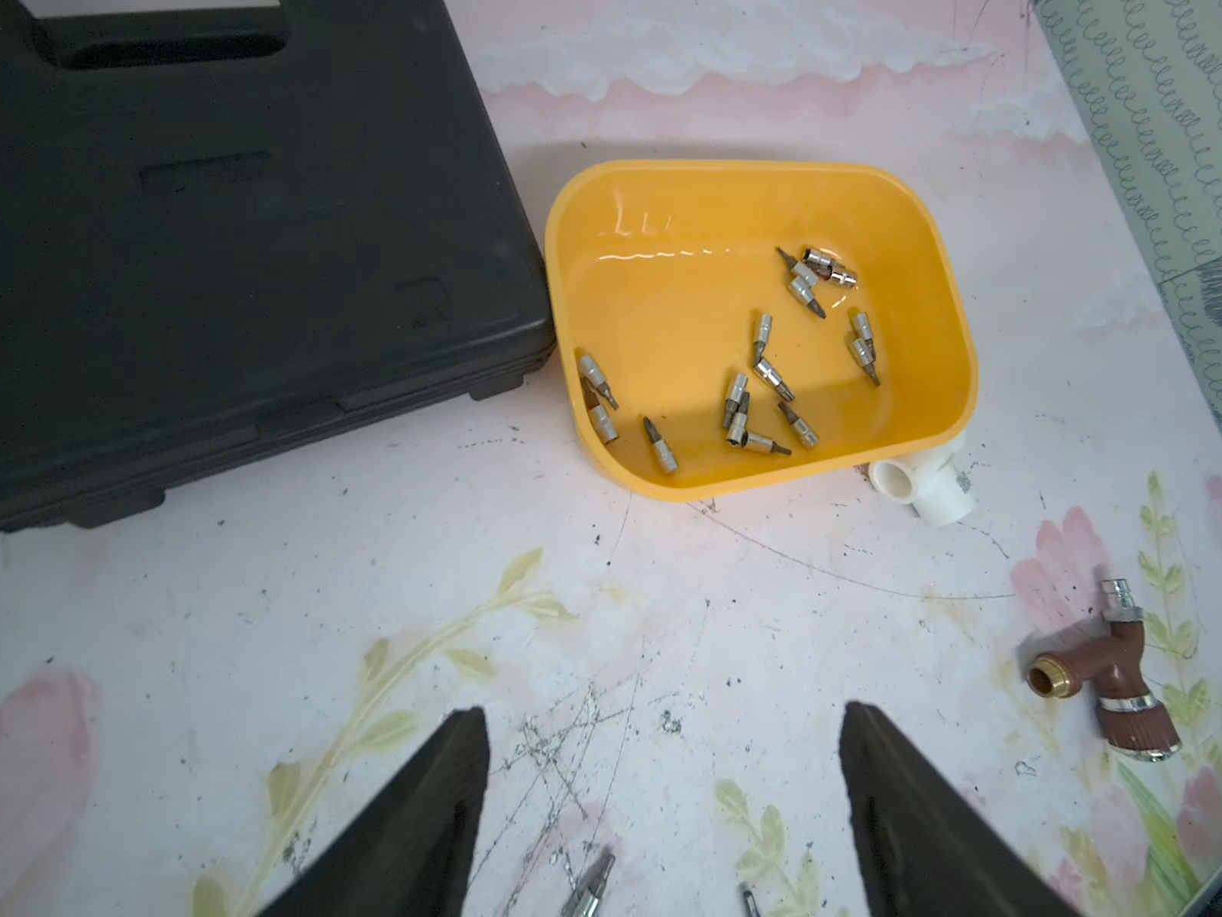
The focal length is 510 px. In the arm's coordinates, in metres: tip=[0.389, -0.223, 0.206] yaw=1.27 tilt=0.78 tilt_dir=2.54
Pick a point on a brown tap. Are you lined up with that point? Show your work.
Brown tap: pixel (1116, 683)
Going straight down, the gripper lands at: (563, 649)
Offset right in the image ≈ 0.373 m
Offset up in the image ≈ -0.028 m
Image right, in the arm's axes = (cos(yaw), sin(yaw)) = (cos(1.27), sin(1.27)) = (0.296, 0.955)
Image up, in the arm's axes = (-sin(yaw), cos(yaw)) = (-0.955, 0.296)
Move = offset right * image right + offset up * image up = 0.373 * (0.296, 0.955) + (-0.028) * (-0.955, 0.296) = (0.137, 0.348) m
Target = tip + move = (0.389, -0.223) + (0.137, 0.348) = (0.526, 0.125) m
Length of the move = sqrt(0.137^2 + 0.348^2) = 0.374 m
Lined up (within 0.02 m)? 0.374 >= 0.02, so no
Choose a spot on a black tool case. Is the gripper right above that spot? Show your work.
Black tool case: pixel (218, 238)
Going straight down, the gripper lands at: (563, 649)
Offset right in the image ≈ -0.147 m
Offset up in the image ≈ 0.149 m
Image right, in the arm's axes = (cos(yaw), sin(yaw)) = (cos(1.27), sin(1.27)) = (0.296, 0.955)
Image up, in the arm's axes = (-sin(yaw), cos(yaw)) = (-0.955, 0.296)
Move = offset right * image right + offset up * image up = -0.147 * (0.296, 0.955) + 0.149 * (-0.955, 0.296) = (-0.186, -0.096) m
Target = tip + move = (0.389, -0.223) + (-0.186, -0.096) = (0.203, -0.319) m
Length of the move = sqrt((-0.186)^2 + (-0.096)^2) = 0.209 m
Lined up (within 0.02 m)? 0.209 >= 0.02, so no
